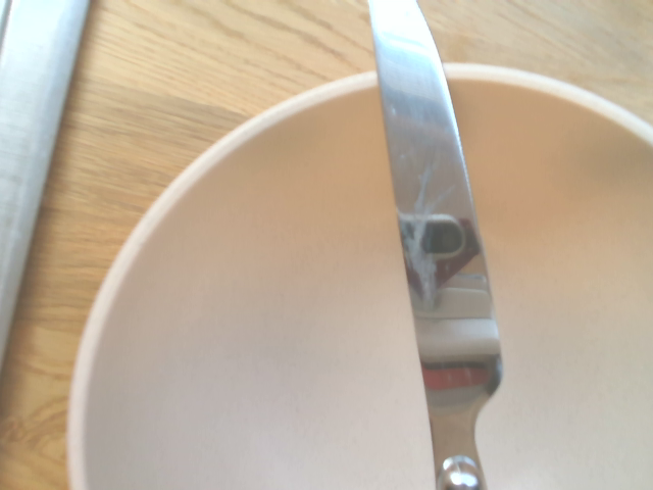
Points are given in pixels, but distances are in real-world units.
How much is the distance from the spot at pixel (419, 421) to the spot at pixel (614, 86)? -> About 15.5 cm
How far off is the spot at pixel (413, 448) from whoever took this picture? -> About 23.9 cm
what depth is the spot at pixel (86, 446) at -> About 15.7 cm
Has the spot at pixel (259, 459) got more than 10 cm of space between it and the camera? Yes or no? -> Yes
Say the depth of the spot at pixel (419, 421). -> About 24.0 cm
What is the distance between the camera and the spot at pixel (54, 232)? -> About 24.3 cm
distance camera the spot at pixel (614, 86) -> About 25.2 cm
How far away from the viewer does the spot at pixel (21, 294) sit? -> About 24.3 cm
